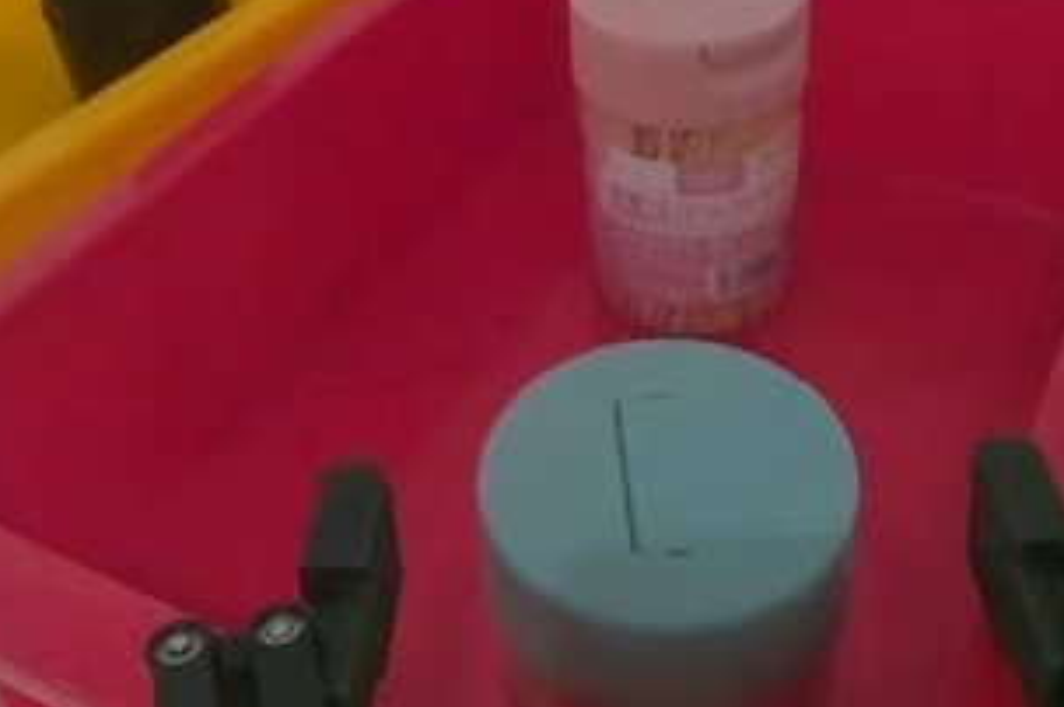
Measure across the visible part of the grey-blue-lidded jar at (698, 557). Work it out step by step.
Real span ≈ 4.5 cm
Opposite edges: (488, 571), (848, 548)
Span in the image = √((848 − 488)² + (571 − 548)²) = 361 px
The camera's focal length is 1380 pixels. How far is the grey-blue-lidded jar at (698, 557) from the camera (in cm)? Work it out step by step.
Depth = focal length × real span / span in the image = 1380 × 4.5 / 361 = 17.2 cm
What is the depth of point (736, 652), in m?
0.163
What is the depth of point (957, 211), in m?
0.344
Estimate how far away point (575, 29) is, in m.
0.280
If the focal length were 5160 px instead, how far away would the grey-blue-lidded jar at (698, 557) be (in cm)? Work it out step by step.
Depth = focal length × real span / span in the image = 5160 × 4.5 / 361 = 64.3 cm
